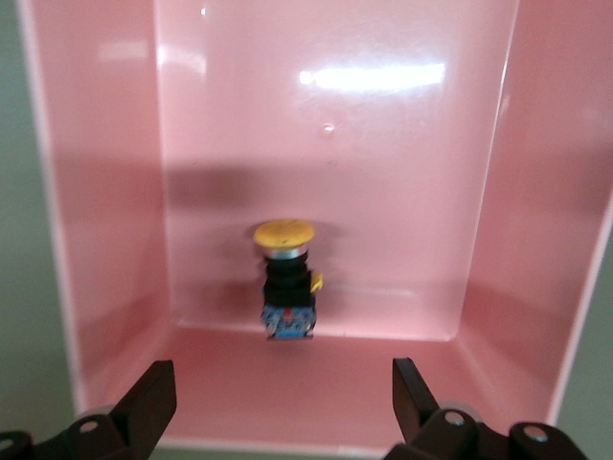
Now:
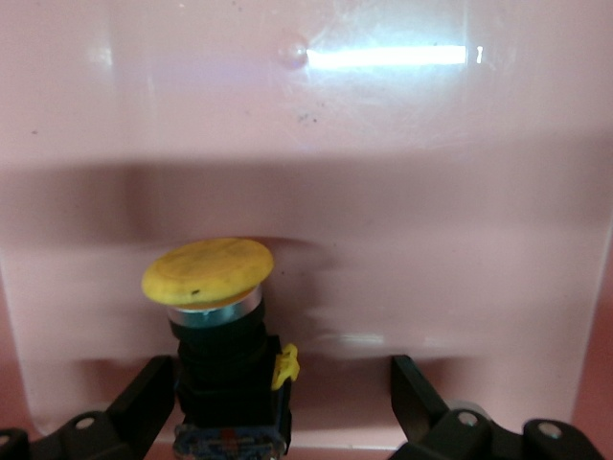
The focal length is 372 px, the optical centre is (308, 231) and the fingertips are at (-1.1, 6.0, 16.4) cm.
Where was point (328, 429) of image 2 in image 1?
[332, 323]
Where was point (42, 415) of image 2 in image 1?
[177, 310]
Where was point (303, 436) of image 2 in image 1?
[319, 326]
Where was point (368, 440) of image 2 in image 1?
[353, 331]
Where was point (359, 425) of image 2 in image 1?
[349, 323]
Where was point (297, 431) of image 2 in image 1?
[317, 321]
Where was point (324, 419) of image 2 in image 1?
[331, 317]
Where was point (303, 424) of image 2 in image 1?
[320, 319]
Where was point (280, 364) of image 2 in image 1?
[314, 280]
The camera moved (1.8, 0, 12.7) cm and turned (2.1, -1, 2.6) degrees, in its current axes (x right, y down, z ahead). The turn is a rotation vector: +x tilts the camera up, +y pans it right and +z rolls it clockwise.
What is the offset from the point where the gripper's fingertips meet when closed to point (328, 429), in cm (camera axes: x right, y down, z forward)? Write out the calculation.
Match in image 1: (332, 323)
Lens distortion: small
With the camera's turn undone = (332, 323) rotated by (-2.1, 1, -2.6) degrees = (343, 336)
Parallax in y = 336 - 429 = -93 px
Pixels from centre = 336 - 231 = 105 px
Depth = (focal length · move down - pixels from centre · move ahead) / parallax = (372 · 0 - 105 · 12.7) / (-93) = (0 - 1333.5) / (-93) = -1333.5 / (-93) = 14.3 cm
Right of the camera = (x - centre x) · depth / focal length = (328 - 308) · 14.3 / 372 = 0.8 cm
Down from the camera = (y - centre y) · depth / focal length = (429 - 231) · 14.3 / 372 = 7.6 cm
From the fingertips = (right, down, depth) - fingertips = (0.8, 7.6, 14.3) - (-1.1, 6.0, 16.4) = (1.9, 1.6, -2.1) cm
Would closing now pinch that exact spot? maybe
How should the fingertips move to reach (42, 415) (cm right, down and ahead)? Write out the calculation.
Match in image 1: (177, 310)
Lens distortion: small
With the camera's turn undone = (177, 310) rotated by (-2.1, 1, -2.6) degrees = (187, 330)
Parallax in x = 187 - 42 = 145 px
Pixels from centre = 187 - 308 = -121 px
Depth = (focal length · move right - pixels from centre · move ahead) / parallax = (372 · 1.8 - (-121) · 12.7) / 145 = (669.6 - (-1536.7)) / 145 = 2206.3 / 145 = 15.2 cm
Right of the camera ≈ -11.0 cm
Down from the camera ≈ 7.6 cm
From the fingertips = (right, down, depth) - fingertips = (-11.0, 7.6, 15.2) - (-1.1, 6.0, 16.4) = (-9.9, 1.6, -1.2) cm
Would closing now pinch that exact spot? no
